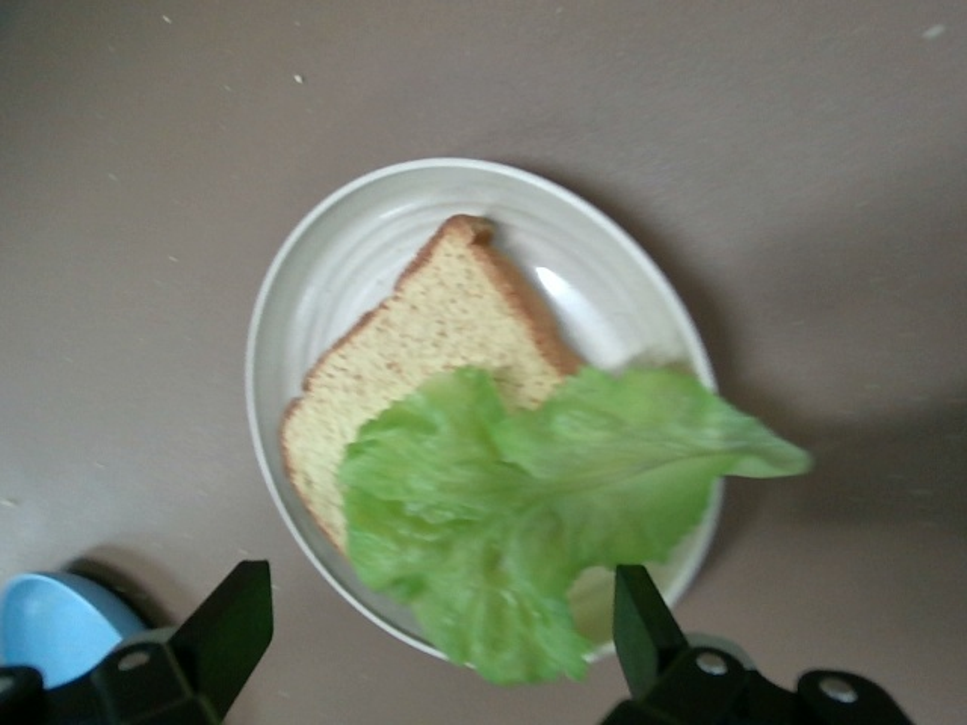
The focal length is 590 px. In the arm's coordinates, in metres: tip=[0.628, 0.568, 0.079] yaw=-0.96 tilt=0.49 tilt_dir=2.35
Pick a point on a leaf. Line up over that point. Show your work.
Leaf: at (529, 515)
Going straight down, the gripper lands at: (512, 516)
Error right in the picture ≈ 0.008 m
Error up in the picture ≈ 0.002 m
Picture right, in the arm's axes = (cos(yaw), sin(yaw)) = (cos(-0.96), sin(-0.96)) = (0.574, -0.819)
Picture up, in the arm's axes = (-sin(yaw), cos(yaw)) = (0.819, 0.574)
Move = error right × picture right + error up × picture up = 0.008 × (0.574, -0.819) + 0.002 × (0.819, 0.574) = (0.006, -0.005) m
Target = tip + move = (0.628, 0.568) + (0.006, -0.005) = (0.634, 0.563) m
Length of the move = √(0.006² + (-0.005)²) = 0.008 m
Already lined up (within 0.02 m)? 0.008 < 0.02, so yes
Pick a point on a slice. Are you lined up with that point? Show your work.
Slice: at (410, 370)
Going straight down, the gripper lands at: (512, 516)
Error right in the picture ≈ -0.048 m
Error up in the picture ≈ 0.045 m
Picture right, in the arm's axes = (cos(yaw), sin(yaw)) = (cos(-0.96), sin(-0.96)) = (0.574, -0.819)
Picture up, in the arm's axes = (-sin(yaw), cos(yaw)) = (0.819, 0.574)
Move = error right × picture right + error up × picture up = -0.048 × (0.574, -0.819) + 0.045 × (0.819, 0.574) = (0.009, 0.065) m
Target = tip + move = (0.628, 0.568) + (0.009, 0.065) = (0.637, 0.633) m
Length of the move = √(0.009² + 0.065²) = 0.066 m
Lined up (within 0.02 m)? 0.066 ≥ 0.02, so no
